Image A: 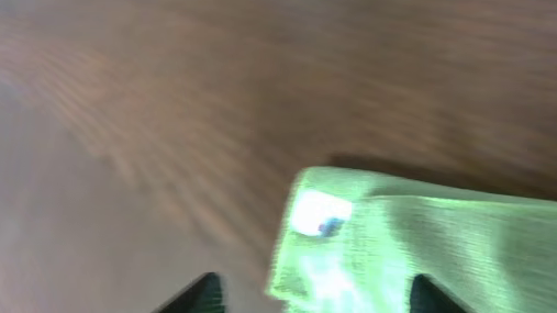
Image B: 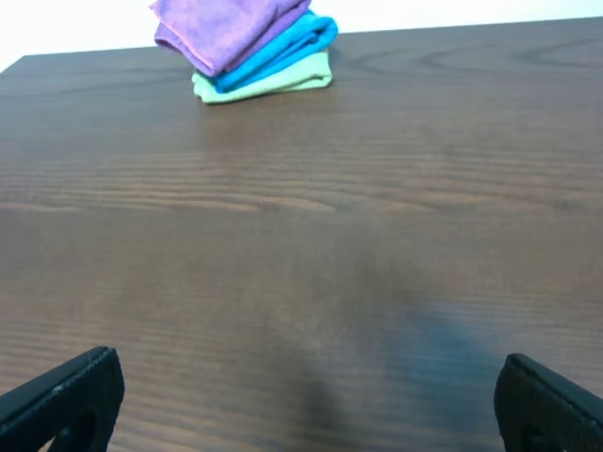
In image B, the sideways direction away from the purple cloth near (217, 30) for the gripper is right.
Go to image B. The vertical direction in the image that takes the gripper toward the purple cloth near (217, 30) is up.
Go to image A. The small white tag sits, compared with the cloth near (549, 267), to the left in the photo.
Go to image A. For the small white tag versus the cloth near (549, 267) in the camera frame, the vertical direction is up.
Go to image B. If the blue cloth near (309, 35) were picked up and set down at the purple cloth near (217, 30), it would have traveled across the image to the left.
